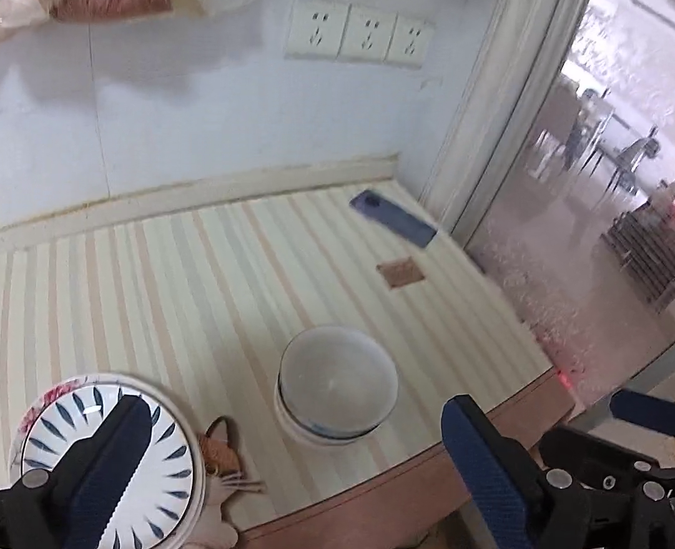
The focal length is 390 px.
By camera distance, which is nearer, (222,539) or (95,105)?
(222,539)

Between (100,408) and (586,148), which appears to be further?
(586,148)

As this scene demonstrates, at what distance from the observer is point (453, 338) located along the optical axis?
0.520 m

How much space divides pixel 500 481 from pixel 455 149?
659 mm

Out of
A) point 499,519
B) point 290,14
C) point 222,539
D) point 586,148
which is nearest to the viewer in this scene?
point 499,519

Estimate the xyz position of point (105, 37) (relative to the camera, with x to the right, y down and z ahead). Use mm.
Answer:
(-257, -281, 318)

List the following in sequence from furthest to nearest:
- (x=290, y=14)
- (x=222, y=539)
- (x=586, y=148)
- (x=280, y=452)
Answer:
(x=586, y=148), (x=290, y=14), (x=280, y=452), (x=222, y=539)

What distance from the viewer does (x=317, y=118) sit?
578mm

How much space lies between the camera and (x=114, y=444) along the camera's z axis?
0.078 meters

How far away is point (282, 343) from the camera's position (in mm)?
451

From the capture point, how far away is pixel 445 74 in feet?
2.015

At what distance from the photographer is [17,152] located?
1.133 feet

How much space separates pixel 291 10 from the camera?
41.2cm

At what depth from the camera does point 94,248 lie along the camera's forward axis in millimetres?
473

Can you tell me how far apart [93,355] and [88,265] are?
5.87 inches

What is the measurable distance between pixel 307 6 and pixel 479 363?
0.537 meters

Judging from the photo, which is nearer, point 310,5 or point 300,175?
point 310,5

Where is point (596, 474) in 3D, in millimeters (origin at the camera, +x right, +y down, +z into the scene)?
(93, 67, 97)

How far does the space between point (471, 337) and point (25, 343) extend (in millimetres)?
604

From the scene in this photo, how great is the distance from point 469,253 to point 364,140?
312mm

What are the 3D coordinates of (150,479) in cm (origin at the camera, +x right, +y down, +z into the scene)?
(-16.7, 19.0, 28.4)

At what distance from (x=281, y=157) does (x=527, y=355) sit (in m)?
0.504

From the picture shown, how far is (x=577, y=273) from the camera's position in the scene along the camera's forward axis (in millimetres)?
567
